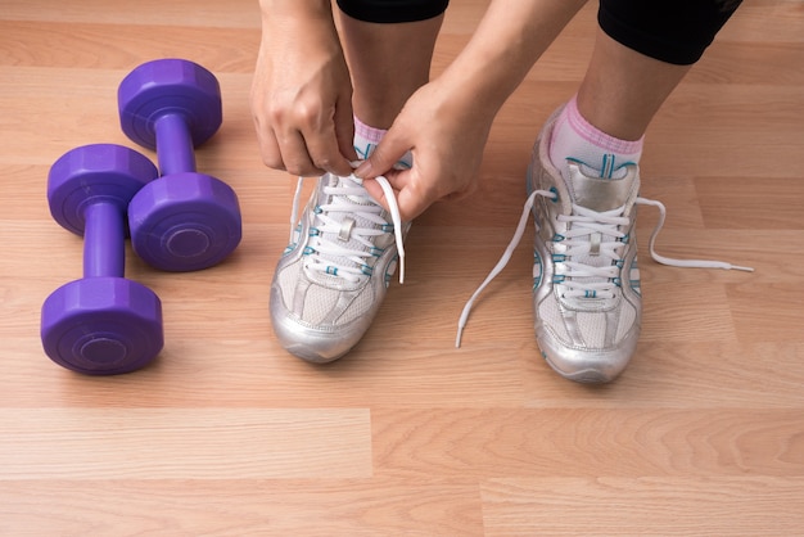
> Checking: how far is the spot at (x=28, y=139) from my camera right now?
5 ft
> What's the camera's distance to the silver and white sneaker seen at (x=585, y=265)?
4 ft
> Identify the one closer to the camera: the spot at (x=787, y=109) or the spot at (x=209, y=211).
the spot at (x=209, y=211)
> camera to the white ankle sock seen at (x=590, y=147) distance pls
4 ft
> Not the pixel distance, the real one: how far is the spot at (x=28, y=139) from the white ankle sock seen at (x=590, y=147)?
2 ft
